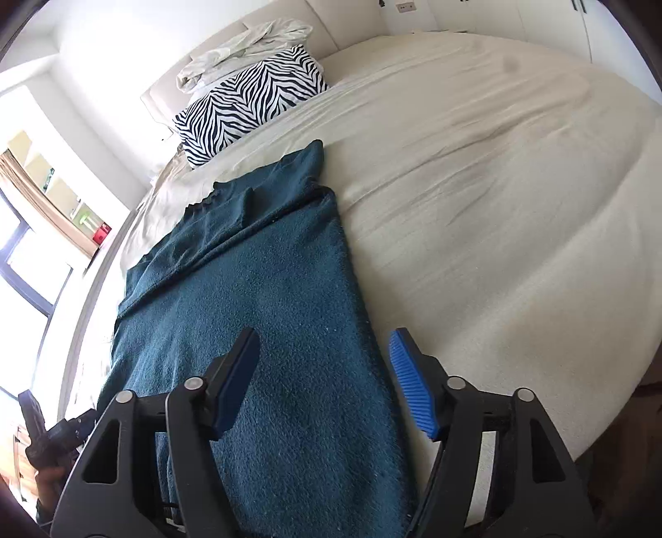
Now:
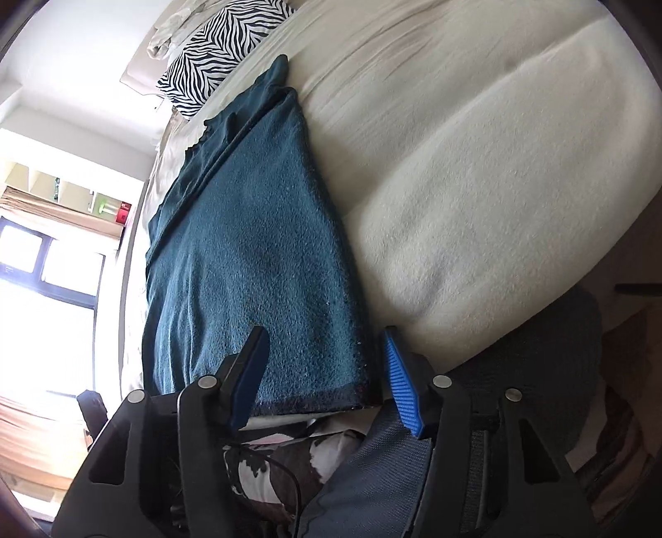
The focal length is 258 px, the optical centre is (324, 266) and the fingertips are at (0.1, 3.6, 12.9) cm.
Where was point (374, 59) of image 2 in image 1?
[435, 190]
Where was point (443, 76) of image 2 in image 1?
[511, 238]
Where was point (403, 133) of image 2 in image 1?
[467, 299]
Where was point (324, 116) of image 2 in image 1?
[373, 245]
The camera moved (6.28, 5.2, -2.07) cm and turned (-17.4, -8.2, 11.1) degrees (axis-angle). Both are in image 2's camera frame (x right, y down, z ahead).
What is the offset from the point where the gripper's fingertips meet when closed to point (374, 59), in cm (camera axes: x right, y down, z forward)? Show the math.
Same point in image 1: (435, 190)
Lens distortion: large, but it mostly cancels out here
Corrected for the turn = (435, 190) rotated by (17.4, 8.2, -11.1) degrees = (477, 51)
Disparity in x = 477 - 374 = 103 px
Pixels from centre = 477 - 324 = 153 px
Depth = (focal length · move right - pixels from centre · move ahead) / disparity = (258 · 6.28 - 153 · (-2.07)) / 103 = (1620.24 - (-316.71)) / 103 = 1936.95 / 103 = 18.8 cm
Right of the camera ≈ 5.0 cm
Down from the camera ≈ -20.3 cm
From the fingertips = (right, down, depth) - fingertips = (5.0, -20.3, 18.8) - (0.1, 3.6, 12.9) = (4.9, -23.9, 5.9) cm
Between the fingers? no
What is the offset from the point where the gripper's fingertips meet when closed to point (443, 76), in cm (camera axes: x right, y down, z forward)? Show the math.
Same point in image 1: (511, 238)
Lens distortion: too large to triangulate
Estimated depth ≈ 14.4 cm
Right of the camera ≈ 9.3 cm
Down from the camera ≈ -14.8 cm
From the fingertips = (right, down, depth) - fingertips = (9.3, -14.8, 14.4) - (0.1, 3.6, 12.9) = (9.2, -18.4, 1.5) cm
Between the fingers? no
